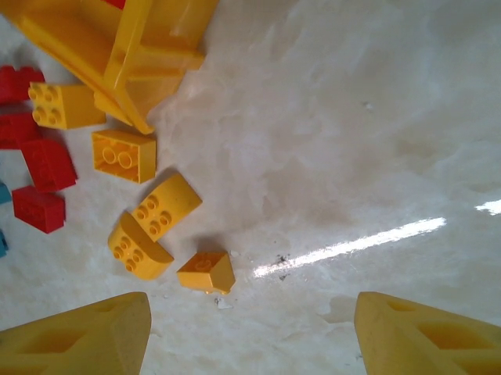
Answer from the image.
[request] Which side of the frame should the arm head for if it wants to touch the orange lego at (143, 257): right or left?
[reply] Left
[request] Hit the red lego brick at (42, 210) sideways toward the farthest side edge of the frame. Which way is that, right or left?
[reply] Right
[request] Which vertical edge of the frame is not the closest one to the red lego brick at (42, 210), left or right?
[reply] Right
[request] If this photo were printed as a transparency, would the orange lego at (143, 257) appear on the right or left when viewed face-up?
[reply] Left
